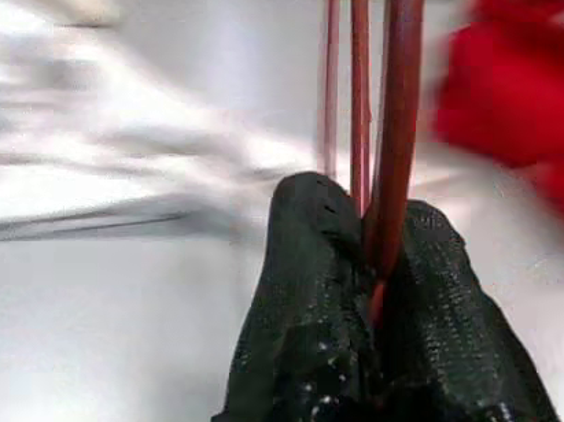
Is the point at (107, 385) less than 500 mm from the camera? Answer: yes
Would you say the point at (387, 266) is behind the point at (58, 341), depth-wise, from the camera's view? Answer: no
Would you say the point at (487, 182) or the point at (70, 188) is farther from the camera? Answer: The more distant is the point at (487, 182).
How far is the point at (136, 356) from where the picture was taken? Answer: Roughly 210 mm.
